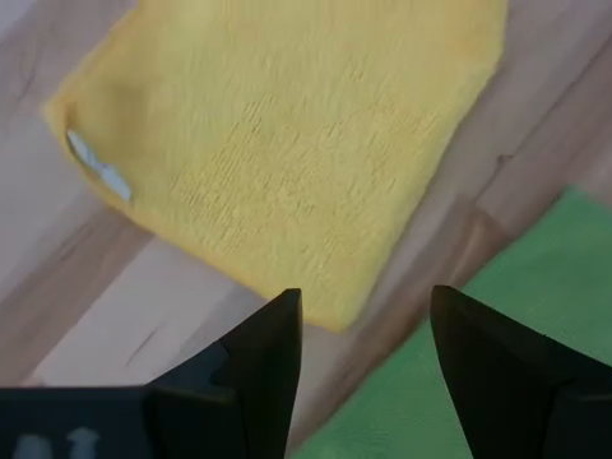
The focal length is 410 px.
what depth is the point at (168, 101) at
199 millimetres
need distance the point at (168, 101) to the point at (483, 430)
186 millimetres
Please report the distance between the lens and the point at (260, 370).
66 millimetres
